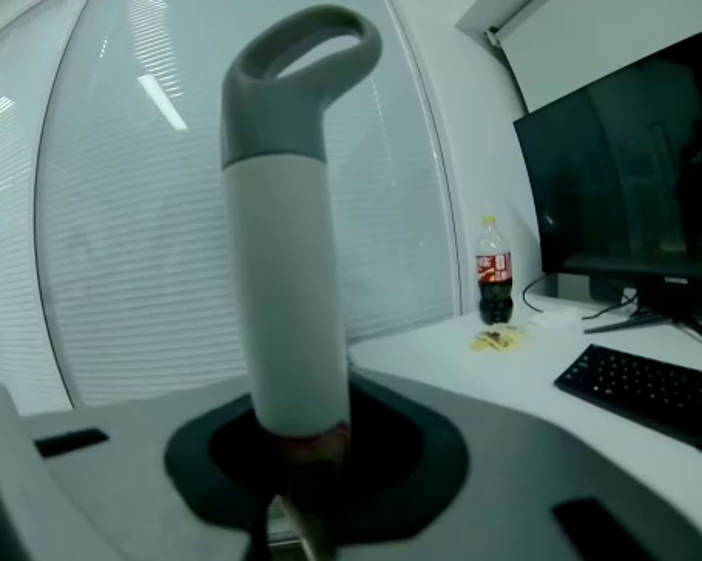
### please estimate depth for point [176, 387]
18.3 inches, roughly.

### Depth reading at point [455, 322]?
It's 21.9 inches away.

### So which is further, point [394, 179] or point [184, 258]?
The more distant is point [394, 179].

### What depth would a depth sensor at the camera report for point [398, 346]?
It's roughly 19.6 inches from the lens.

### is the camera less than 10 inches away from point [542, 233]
Nope.

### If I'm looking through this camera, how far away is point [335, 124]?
19.3 inches.

